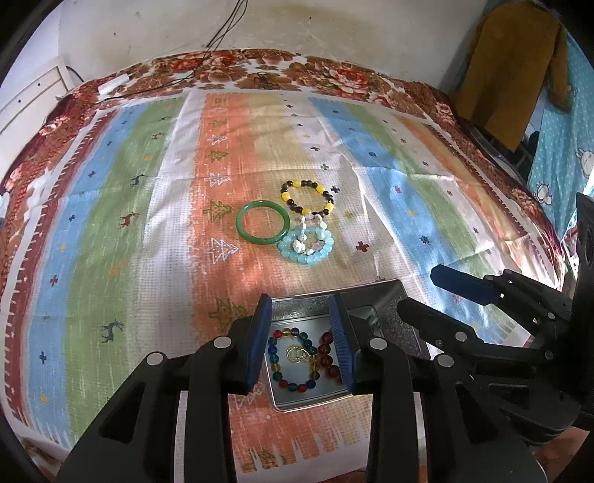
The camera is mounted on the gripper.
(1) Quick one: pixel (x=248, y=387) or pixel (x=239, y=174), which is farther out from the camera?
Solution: pixel (x=239, y=174)
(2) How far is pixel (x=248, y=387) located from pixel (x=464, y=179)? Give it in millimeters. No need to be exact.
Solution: 754
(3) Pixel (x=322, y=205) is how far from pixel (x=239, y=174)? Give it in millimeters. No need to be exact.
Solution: 144
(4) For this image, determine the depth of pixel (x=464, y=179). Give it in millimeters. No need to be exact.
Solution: 550
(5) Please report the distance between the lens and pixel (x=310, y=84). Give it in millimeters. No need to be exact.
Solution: 686
